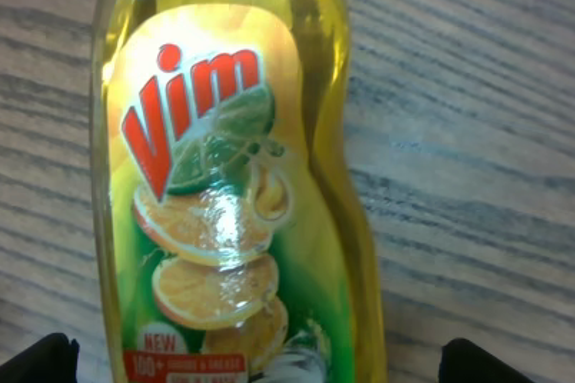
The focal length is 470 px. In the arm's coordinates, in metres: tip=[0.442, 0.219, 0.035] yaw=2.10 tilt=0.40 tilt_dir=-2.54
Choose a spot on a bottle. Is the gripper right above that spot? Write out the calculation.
Bottle: pixel (238, 257)
Where the gripper would land: (269, 361)
Gap right in the image ≈ -0.006 m
Gap up in the image ≈ 0.022 m
Image right, in the arm's axes = (cos(yaw), sin(yaw)) = (cos(2.10), sin(2.10)) = (-0.505, 0.863)
Image up, in the arm's axes = (-sin(yaw), cos(yaw)) = (-0.863, -0.505)
Move = gap right × image right + gap up × image up = -0.006 × (-0.505, 0.863) + 0.022 × (-0.863, -0.505) = (-0.016, -0.016) m
Goal = tip + move = (0.442, 0.219) + (-0.016, -0.016) = (0.426, 0.203) m
Distance to move = √((-0.016)² + (-0.016)²) = 0.023 m
Lined up (within 0.02 m)? 0.023 ≥ 0.02, so no
